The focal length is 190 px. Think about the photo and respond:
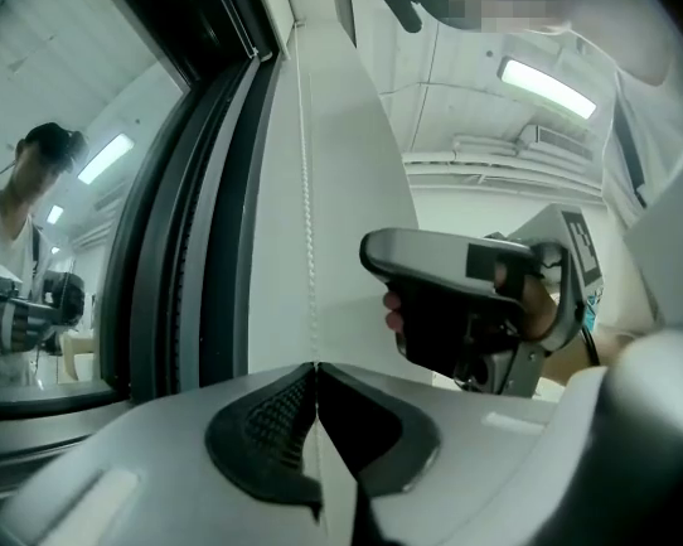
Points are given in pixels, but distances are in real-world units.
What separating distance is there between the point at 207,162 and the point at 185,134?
0.358 ft

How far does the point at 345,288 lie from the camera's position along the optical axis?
0.747 ft

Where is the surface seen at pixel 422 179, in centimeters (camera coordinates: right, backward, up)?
(92.0, -194.7, 102.8)

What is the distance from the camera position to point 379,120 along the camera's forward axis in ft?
0.937

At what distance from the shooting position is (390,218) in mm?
243

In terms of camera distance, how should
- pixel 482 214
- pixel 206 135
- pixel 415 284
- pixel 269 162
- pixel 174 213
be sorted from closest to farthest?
pixel 415 284 → pixel 174 213 → pixel 206 135 → pixel 269 162 → pixel 482 214

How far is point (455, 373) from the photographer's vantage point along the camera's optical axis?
12.9 centimetres

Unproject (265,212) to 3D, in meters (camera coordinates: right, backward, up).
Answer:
(-0.112, -0.260, 0.091)

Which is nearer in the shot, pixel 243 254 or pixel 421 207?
pixel 243 254

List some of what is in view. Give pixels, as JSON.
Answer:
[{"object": "bead chain", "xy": [308, 208]}]

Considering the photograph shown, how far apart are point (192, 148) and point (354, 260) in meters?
0.284

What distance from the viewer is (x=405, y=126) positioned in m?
1.592

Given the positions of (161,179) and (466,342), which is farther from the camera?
(161,179)

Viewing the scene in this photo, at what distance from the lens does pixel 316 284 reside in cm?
23.1

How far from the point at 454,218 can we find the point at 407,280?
2.353 meters

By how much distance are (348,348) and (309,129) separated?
1.198 ft

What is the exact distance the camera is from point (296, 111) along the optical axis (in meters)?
0.311

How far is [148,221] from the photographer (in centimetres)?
18.6
